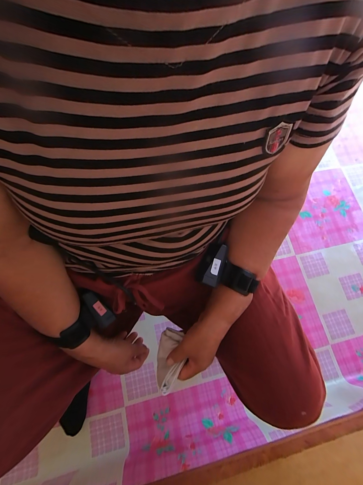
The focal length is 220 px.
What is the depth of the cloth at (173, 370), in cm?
38.2
